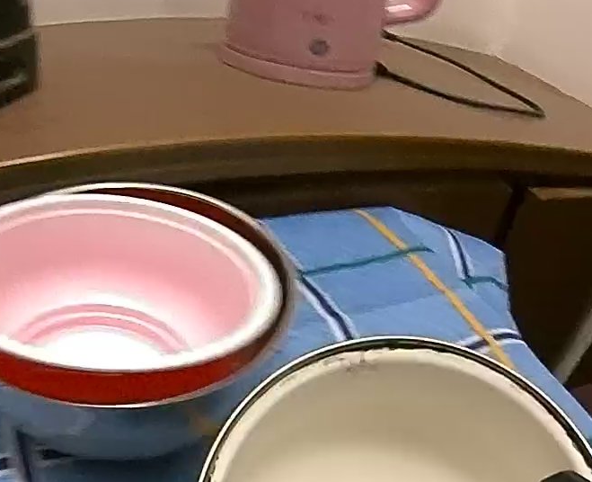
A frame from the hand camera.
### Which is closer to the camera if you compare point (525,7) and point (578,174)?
point (578,174)

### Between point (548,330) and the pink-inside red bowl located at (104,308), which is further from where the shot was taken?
point (548,330)

